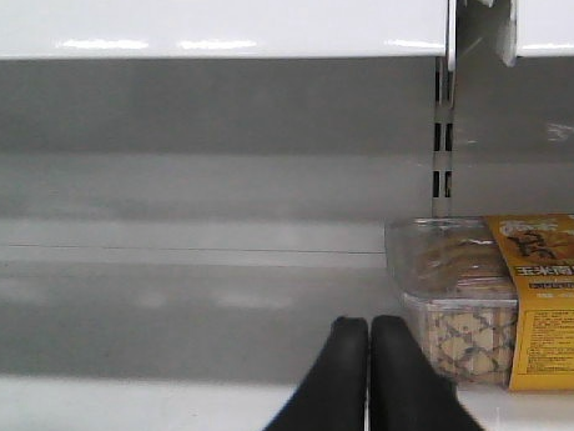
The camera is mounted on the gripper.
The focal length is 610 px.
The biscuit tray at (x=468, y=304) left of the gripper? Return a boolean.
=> False
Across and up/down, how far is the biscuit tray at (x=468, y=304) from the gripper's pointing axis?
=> Right 2.8 in and down 5.5 in.
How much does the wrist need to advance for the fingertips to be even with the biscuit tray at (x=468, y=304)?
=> 10.4 in.
